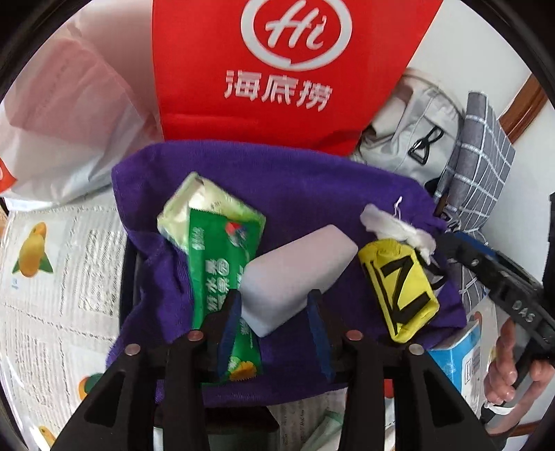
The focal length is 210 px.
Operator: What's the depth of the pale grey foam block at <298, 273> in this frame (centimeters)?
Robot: The pale grey foam block at <298, 273> sits about 11.2 centimeters away.
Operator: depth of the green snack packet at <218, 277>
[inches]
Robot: Around 5.4 inches.
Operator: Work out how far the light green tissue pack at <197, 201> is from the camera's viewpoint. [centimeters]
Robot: Roughly 15.5 centimeters.
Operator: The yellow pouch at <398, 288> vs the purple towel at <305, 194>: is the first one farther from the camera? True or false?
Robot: false
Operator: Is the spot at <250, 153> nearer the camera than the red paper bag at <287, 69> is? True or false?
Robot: false
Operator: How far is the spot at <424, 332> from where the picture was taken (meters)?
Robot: Looks like 0.166 meters.
